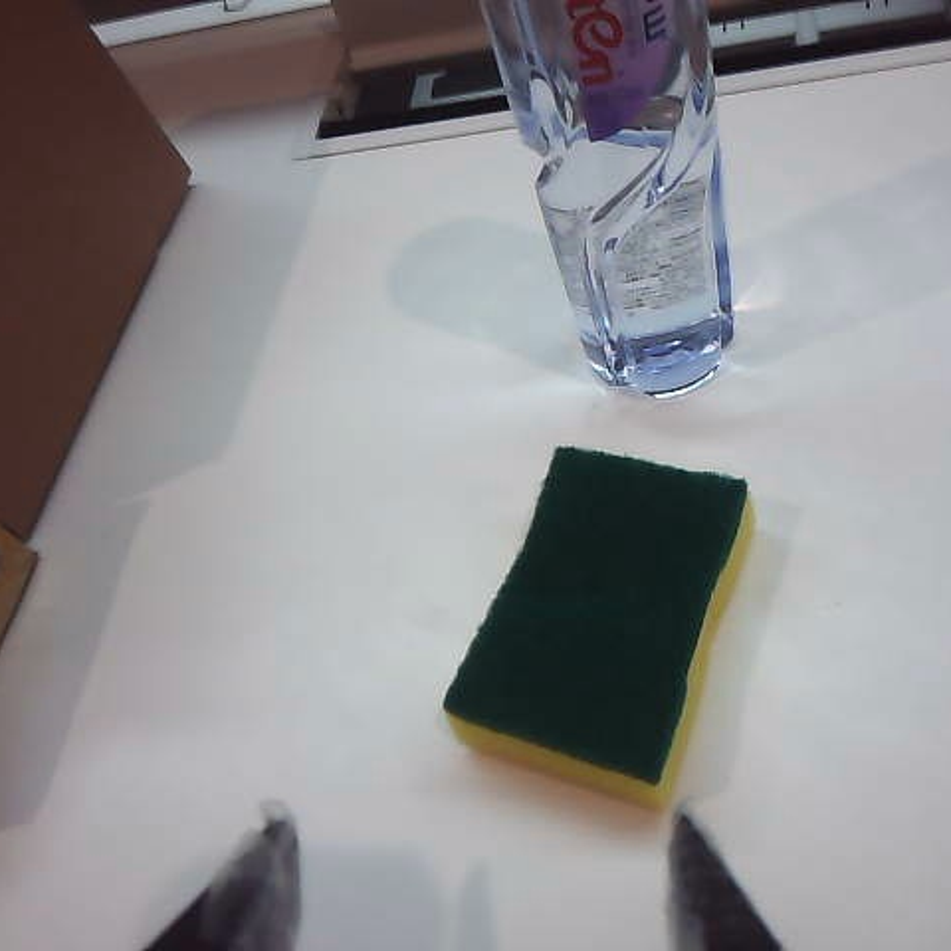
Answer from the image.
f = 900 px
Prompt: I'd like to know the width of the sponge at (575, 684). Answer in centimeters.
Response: 6.7 cm.

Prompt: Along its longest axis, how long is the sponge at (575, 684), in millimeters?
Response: 102 mm.

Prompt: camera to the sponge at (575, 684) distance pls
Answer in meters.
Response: 0.265 m.

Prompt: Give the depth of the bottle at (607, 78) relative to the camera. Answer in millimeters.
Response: 240 mm.

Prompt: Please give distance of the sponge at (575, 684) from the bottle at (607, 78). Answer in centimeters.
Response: 16.9 cm.

